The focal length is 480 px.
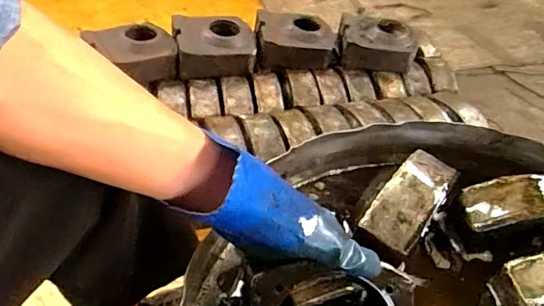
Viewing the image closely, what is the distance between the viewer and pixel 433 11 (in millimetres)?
2054

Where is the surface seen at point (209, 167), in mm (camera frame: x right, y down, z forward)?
(-51, 12, 385)

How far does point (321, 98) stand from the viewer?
1118 mm

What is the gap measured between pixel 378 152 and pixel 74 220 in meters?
0.40

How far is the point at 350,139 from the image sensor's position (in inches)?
24.14

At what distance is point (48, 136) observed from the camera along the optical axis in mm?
328

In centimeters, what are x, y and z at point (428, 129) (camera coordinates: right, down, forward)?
(20.8, -3.2, 63.3)

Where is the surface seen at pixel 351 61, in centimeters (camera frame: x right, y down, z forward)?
(20.4, -23.5, 122.1)

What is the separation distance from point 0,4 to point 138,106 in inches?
4.38

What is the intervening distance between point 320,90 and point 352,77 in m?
0.10

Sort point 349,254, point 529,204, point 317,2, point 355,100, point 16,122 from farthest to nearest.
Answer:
point 317,2 → point 355,100 → point 529,204 → point 349,254 → point 16,122

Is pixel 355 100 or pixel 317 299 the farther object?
pixel 355 100

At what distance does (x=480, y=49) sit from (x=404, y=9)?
37.4cm

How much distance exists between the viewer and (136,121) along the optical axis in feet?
1.16

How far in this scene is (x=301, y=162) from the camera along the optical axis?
591 millimetres

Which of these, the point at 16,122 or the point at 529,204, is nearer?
the point at 16,122

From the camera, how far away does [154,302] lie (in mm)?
741

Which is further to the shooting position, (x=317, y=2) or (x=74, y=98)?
(x=317, y=2)

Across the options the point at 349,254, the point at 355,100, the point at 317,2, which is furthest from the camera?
the point at 317,2

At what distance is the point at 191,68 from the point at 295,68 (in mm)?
254

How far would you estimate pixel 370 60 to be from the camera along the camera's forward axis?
119.9cm

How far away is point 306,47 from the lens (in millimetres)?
1174

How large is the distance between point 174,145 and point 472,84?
58.02 inches
